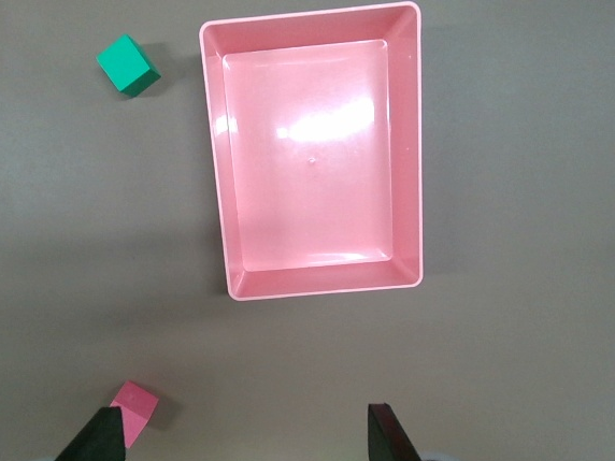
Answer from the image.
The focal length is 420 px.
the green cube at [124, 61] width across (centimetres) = 5.3
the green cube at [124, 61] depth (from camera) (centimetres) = 50.3
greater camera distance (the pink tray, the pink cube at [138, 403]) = pink cube
